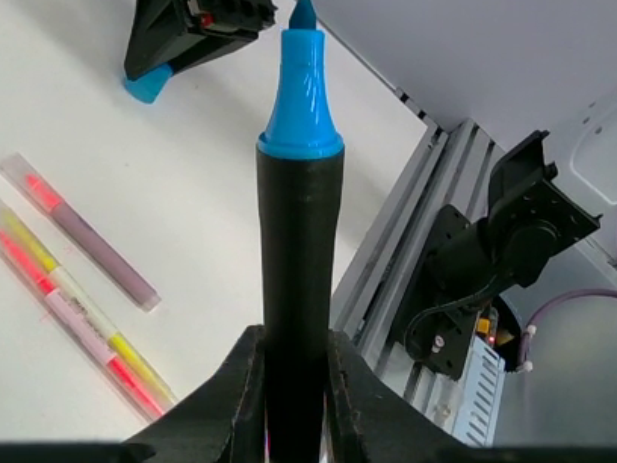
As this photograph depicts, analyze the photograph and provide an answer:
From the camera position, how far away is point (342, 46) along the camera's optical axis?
0.680m

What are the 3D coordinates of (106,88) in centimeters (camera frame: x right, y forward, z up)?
(-14.4, 42.8, 10.2)

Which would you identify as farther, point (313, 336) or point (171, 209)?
point (171, 209)

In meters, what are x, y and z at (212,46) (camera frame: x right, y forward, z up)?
(-0.067, 0.419, 0.129)

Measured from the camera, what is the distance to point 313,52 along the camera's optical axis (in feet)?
0.343

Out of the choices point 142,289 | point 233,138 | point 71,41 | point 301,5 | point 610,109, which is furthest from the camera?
point 233,138

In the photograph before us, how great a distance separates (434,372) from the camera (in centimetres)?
46.1

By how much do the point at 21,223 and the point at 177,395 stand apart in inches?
5.12

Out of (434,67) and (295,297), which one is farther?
(434,67)

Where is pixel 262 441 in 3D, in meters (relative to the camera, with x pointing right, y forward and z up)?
(-0.009, 0.118, -0.043)

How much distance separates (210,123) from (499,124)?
433mm

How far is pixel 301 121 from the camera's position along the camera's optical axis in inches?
4.09

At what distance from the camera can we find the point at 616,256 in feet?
2.576

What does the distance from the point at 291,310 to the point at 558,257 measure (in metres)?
0.662

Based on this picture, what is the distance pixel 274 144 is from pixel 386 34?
69.1cm

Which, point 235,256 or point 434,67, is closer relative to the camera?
point 235,256

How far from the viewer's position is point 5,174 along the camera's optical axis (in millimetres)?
342

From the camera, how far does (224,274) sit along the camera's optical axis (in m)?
0.395

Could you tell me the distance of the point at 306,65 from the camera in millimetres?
104

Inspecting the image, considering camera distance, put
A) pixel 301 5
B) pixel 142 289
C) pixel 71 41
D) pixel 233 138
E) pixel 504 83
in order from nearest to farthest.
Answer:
pixel 301 5 < pixel 142 289 < pixel 71 41 < pixel 233 138 < pixel 504 83

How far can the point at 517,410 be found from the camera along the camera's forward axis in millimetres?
498

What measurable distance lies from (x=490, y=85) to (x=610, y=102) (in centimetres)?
35.7

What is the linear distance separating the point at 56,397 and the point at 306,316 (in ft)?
0.735
